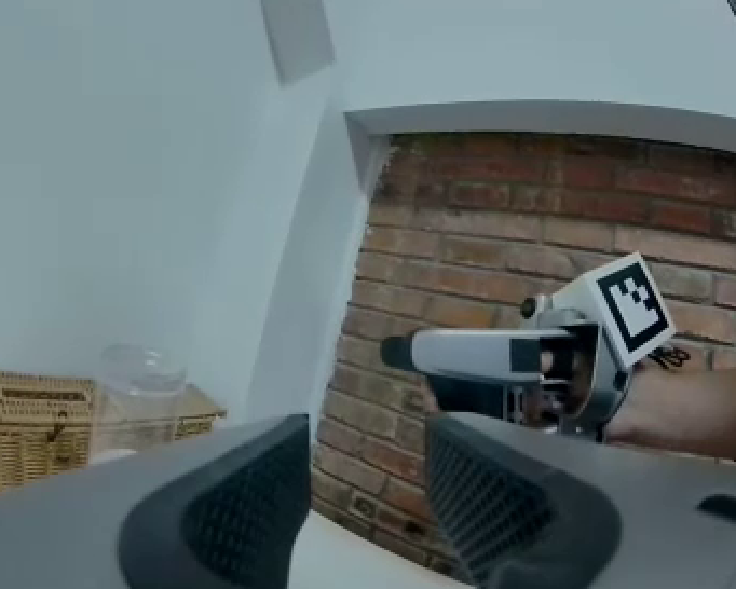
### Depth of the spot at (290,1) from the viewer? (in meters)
0.467 m or so.

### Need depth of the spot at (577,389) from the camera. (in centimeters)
Estimated at 17.6 cm.

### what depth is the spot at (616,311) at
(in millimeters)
Looks like 177 mm.

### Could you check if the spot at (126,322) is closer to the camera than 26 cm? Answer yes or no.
No.

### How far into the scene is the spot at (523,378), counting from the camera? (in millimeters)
That's 171 mm.

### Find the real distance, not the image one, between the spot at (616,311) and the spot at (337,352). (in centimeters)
Just about 54.2 cm.

